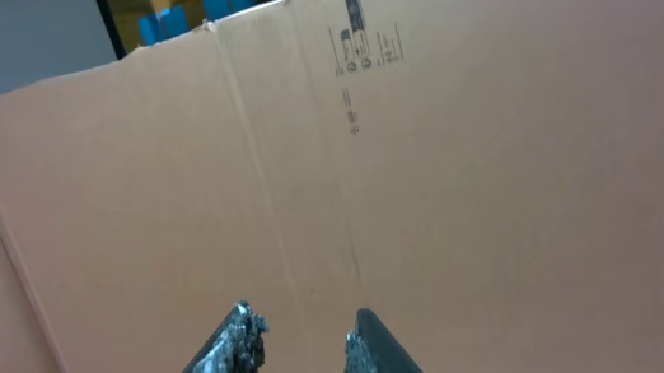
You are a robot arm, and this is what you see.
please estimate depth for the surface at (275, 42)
Around 674mm

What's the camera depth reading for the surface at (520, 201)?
Around 668mm

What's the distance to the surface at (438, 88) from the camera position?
Around 643mm

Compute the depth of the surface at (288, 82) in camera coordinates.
Around 689mm

